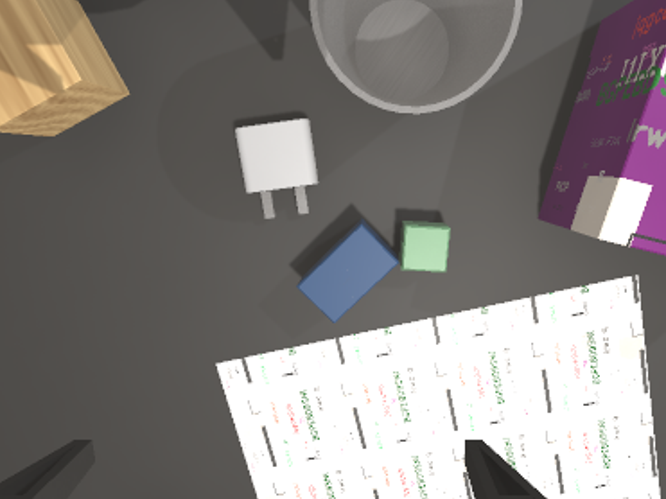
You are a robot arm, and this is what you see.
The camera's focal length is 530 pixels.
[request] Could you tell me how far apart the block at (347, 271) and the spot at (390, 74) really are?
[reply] Approximately 12.4cm.
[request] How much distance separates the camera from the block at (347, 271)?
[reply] Approximately 32.2cm.
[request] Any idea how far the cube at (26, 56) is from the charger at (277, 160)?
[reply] Approximately 13.8cm.
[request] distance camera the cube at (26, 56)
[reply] Approximately 29.1cm.
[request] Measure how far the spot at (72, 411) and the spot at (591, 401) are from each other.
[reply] Approximately 37.7cm.
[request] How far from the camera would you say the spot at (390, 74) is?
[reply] Approximately 33.1cm.
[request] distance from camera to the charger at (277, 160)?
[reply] Approximately 33.4cm.
